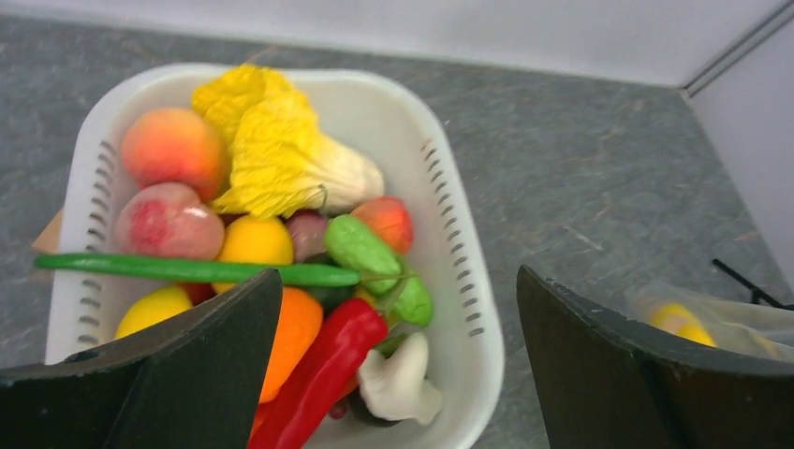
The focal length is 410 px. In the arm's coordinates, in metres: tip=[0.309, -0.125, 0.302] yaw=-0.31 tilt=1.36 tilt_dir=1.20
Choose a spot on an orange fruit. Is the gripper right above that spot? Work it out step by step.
Orange fruit: at (299, 326)
Where the gripper would land: (338, 352)
Gap right in the image ≈ -0.031 m
Gap up in the image ≈ 0.012 m
Image right, in the arm's axes = (cos(yaw), sin(yaw)) = (cos(-0.31), sin(-0.31)) = (0.952, -0.305)
Image up, in the arm's axes = (-sin(yaw), cos(yaw)) = (0.305, 0.952)
Move = gap right * image right + gap up * image up = -0.031 * (0.952, -0.305) + 0.012 * (0.305, 0.952) = (-0.026, 0.021) m
Target = tip + move = (0.309, -0.125) + (-0.026, 0.021) = (0.283, -0.104) m
Length of the move = sqrt((-0.026)^2 + 0.021^2) = 0.033 m
Lined up (within 0.02 m)? 0.033 >= 0.02, so no
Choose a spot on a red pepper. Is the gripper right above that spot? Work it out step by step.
Red pepper: at (354, 329)
Where the gripper would land: (338, 352)
Gap right in the image ≈ 0.010 m
Gap up in the image ≈ 0.017 m
Image right, in the arm's axes = (cos(yaw), sin(yaw)) = (cos(-0.31), sin(-0.31)) = (0.952, -0.305)
Image up, in the arm's axes = (-sin(yaw), cos(yaw)) = (0.305, 0.952)
Move = gap right * image right + gap up * image up = 0.010 * (0.952, -0.305) + 0.017 * (0.305, 0.952) = (0.015, 0.013) m
Target = tip + move = (0.309, -0.125) + (0.015, 0.013) = (0.324, -0.112) m
Length of the move = sqrt(0.015^2 + 0.013^2) = 0.01985 m
Lined up (within 0.02 m)? 0.01985 < 0.02, so yes
